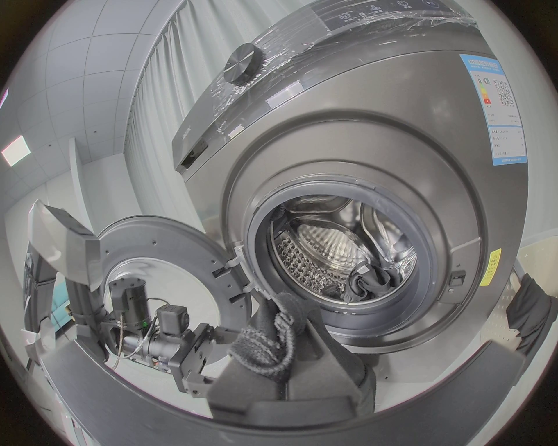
Query: i need the depth for the spot at pixel (342, 121)
Answer in a sentence.
Result: I'd say 13.2 cm.
Query: What distance is the spot at pixel (219, 163) from the camera at? Tell me briefly.
Result: Close to 24.1 cm.
Query: Tell me the distance from the viewpoint to the spot at pixel (201, 212). Answer in a sentence.
Result: That's 35.1 cm.
Query: How much more distant than the spot at pixel (198, 135) is the spot at pixel (343, 213)? Tell me briefly.
Result: By about 23.4 cm.
Query: What is the distance between the camera and the spot at pixel (234, 198)? Tell me briefly.
Result: About 27.4 cm.
